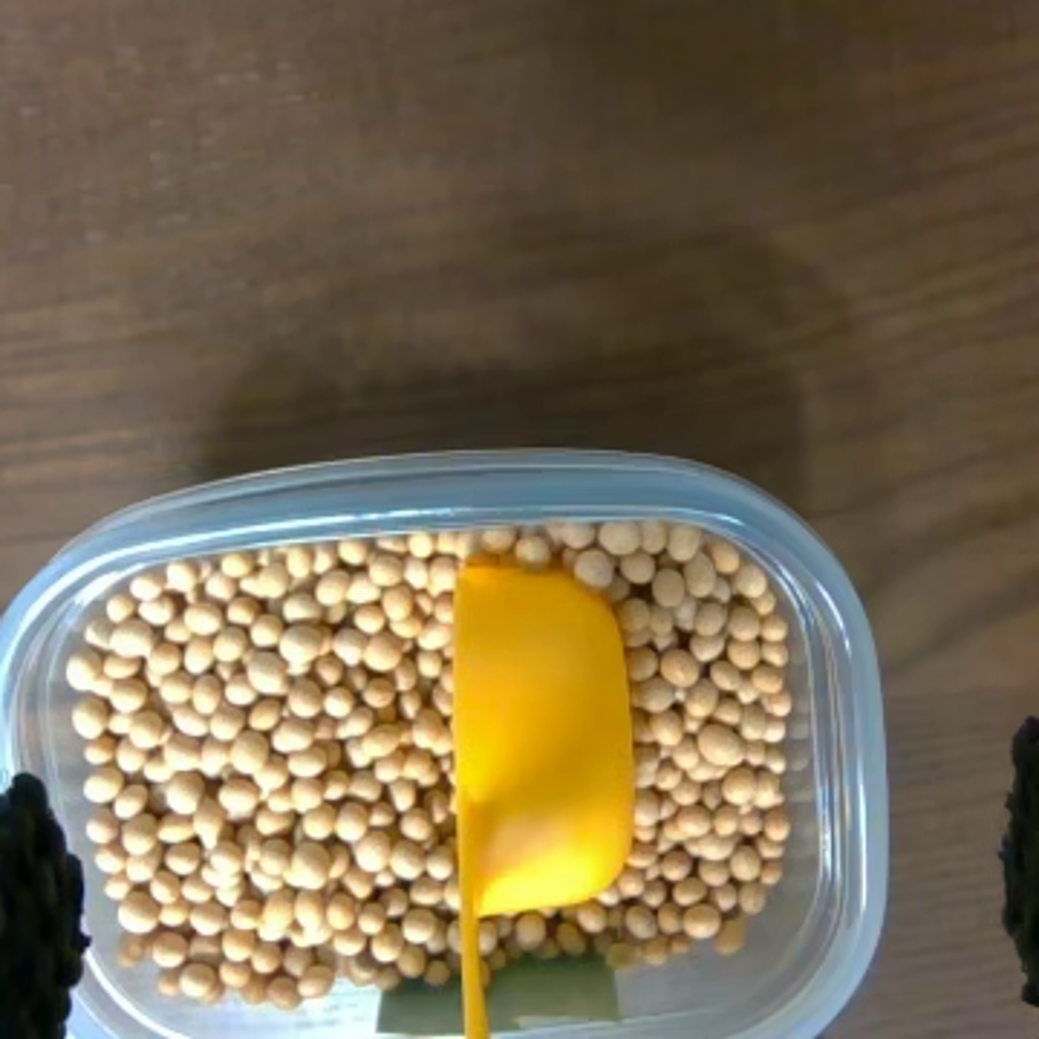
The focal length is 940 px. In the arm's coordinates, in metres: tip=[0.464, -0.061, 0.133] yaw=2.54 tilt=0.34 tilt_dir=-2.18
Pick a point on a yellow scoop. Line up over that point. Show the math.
Yellow scoop: at (541, 676)
Spot straight below the gripper: (511, 680)
Error right in the picture ≈ 0.005 m
Error up in the picture ≈ 0.000 m
Picture right, in the arm's axes = (cos(yaw), sin(yaw)) = (cos(2.54), sin(2.54)) = (-0.824, 0.566)
Picture up, in the arm's axes = (-sin(yaw), cos(yaw)) = (-0.566, -0.824)
Move = error right × picture right + error up × picture up = 0.005 × (-0.824, 0.566) + 0.000 × (-0.566, -0.824) = (-0.004, 0.003) m
Goal = tip + move = (0.464, -0.061) + (-0.004, 0.003) = (0.460, -0.058) m
Length of the move = √((-0.004)² + 0.003²) = 0.005 m
Lined up before moving (within 0.02 m)? 0.005 < 0.02, so yes
